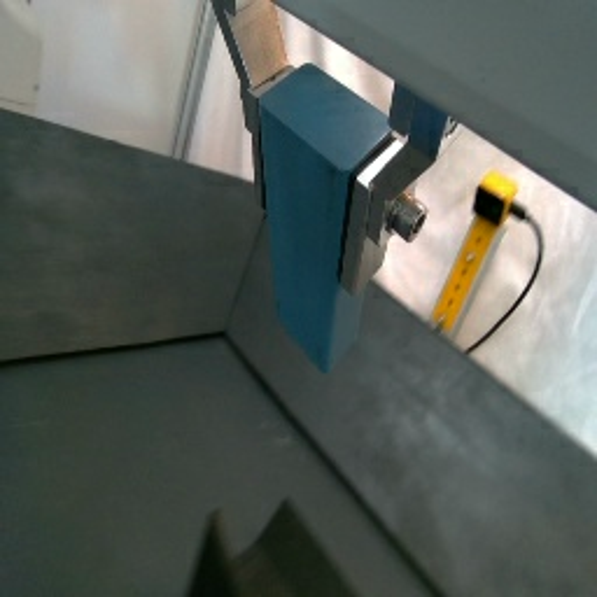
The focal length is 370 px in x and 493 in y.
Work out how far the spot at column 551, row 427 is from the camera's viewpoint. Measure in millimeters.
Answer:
428 millimeters.
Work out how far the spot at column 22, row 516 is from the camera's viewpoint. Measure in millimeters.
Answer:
275 millimeters.
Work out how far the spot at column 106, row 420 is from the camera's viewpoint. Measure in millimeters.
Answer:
371 millimeters.
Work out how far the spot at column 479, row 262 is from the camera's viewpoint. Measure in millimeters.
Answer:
529 millimeters.
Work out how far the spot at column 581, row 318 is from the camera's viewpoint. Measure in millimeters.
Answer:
472 millimeters.
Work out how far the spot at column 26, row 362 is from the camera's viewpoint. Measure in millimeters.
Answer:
382 millimeters.
